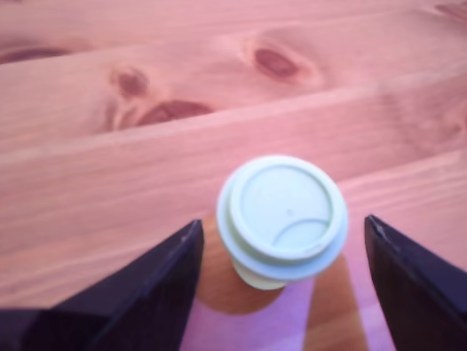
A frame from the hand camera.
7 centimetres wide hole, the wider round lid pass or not Yes
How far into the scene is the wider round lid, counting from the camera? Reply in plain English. 10.6 centimetres, roughly.
